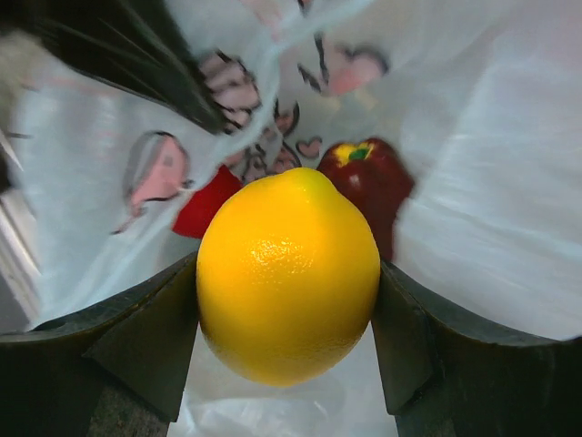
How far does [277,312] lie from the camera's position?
0.11 meters

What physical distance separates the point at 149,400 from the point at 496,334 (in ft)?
0.27

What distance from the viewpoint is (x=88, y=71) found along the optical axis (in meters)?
0.17

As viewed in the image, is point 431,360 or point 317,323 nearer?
point 431,360

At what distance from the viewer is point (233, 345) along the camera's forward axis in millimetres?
114

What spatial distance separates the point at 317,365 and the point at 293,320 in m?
0.02

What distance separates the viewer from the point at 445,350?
2.65 inches

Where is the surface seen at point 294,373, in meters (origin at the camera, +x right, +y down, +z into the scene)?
(-0.001, 0.051, 0.115)

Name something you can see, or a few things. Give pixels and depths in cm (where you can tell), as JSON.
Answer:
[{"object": "yellow lemon", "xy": [286, 273], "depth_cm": 10.6}, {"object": "dark red apple", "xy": [376, 182]}]

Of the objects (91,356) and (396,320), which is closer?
(91,356)

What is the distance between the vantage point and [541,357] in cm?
4.3

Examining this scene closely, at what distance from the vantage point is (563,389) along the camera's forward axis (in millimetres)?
42

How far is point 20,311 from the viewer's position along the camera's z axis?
1.350ft

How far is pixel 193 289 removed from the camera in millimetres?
127

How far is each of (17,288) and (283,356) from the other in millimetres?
438

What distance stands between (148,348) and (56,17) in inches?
5.85

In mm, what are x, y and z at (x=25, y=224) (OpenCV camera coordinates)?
(-306, 8, 397)

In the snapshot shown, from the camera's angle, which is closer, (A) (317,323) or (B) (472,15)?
(A) (317,323)
